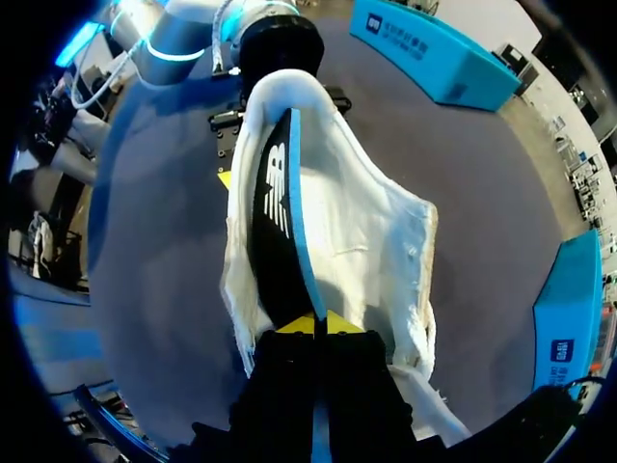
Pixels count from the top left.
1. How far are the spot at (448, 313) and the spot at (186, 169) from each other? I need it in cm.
33.8
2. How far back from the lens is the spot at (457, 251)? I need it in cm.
19.6
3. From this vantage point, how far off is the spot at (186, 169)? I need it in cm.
19.2
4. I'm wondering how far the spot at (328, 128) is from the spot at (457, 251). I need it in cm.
19.1
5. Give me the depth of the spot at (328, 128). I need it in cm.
11.9
